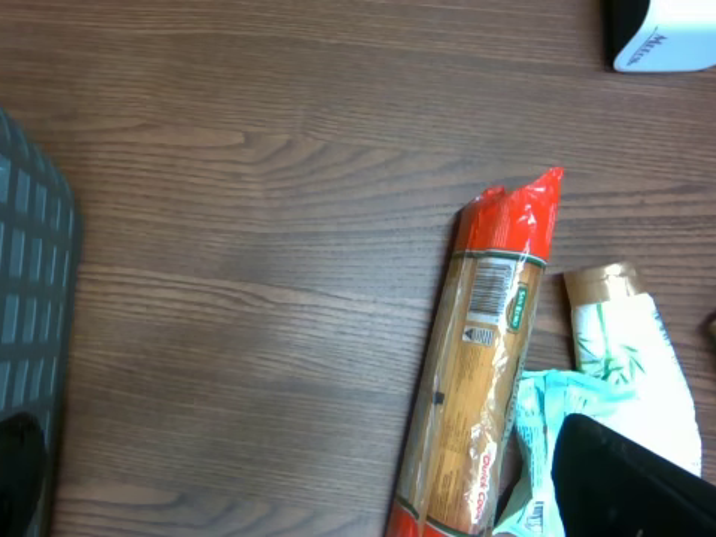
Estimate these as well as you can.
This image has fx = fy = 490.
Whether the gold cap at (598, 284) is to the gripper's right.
yes

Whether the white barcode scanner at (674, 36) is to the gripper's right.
yes

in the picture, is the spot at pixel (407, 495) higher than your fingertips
No.

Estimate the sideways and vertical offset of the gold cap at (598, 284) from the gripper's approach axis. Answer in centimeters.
Shift 22.1cm right and 9.0cm down.

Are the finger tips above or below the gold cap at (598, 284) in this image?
In the image, the finger tips are below the gold cap at (598, 284).

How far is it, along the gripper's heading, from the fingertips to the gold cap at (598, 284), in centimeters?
Something like 23.7cm.

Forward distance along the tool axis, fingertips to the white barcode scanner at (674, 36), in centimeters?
About 32.7cm, forward only.

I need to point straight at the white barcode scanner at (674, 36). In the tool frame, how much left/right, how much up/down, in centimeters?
Shift 28.5cm right and 7.1cm up.

